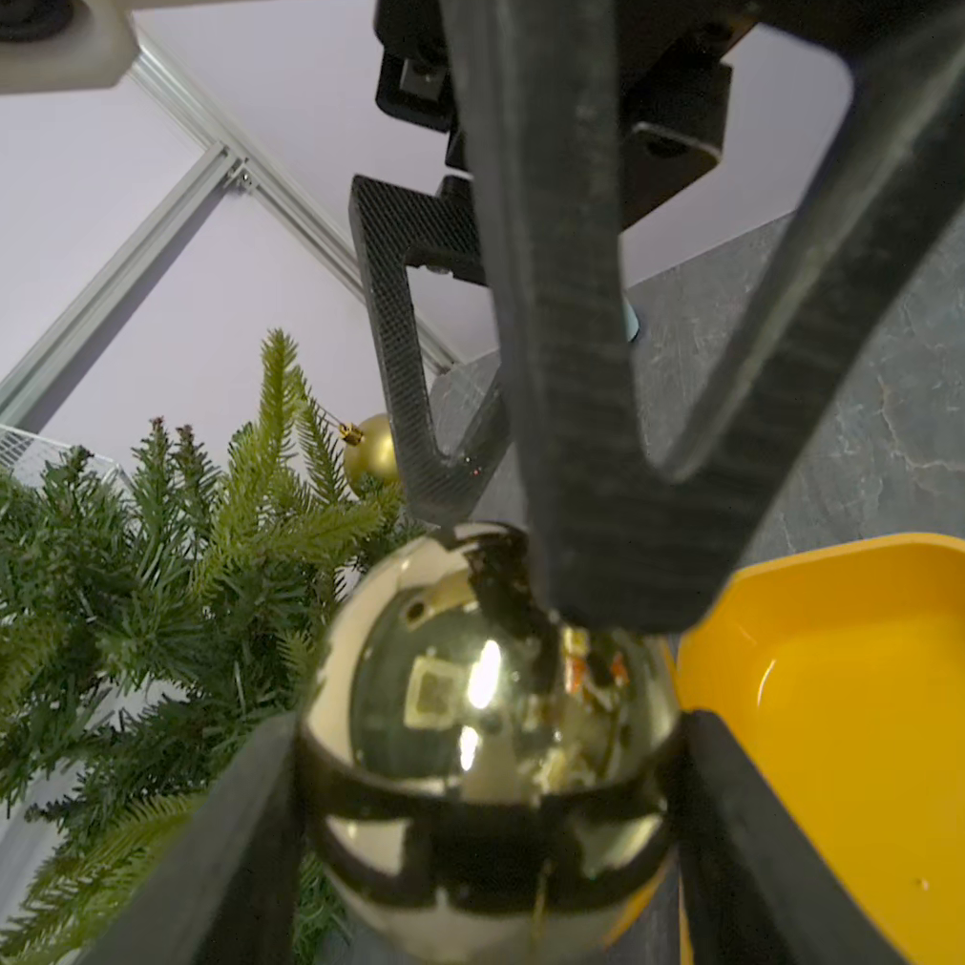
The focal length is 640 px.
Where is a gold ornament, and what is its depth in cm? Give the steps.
Position in the image: (490, 723)
Endpoints: (300, 736), (670, 755)
Apparent size = √((670 − 300)² + (755 − 736)²) = 370 px
Real size ≈ 4.8 cm
Distance = focal length × real size / apparent size = 640 × 4.8 / 370 = 8.3 cm
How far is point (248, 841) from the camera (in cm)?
7.2
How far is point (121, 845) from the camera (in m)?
0.279
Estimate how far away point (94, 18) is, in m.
0.088
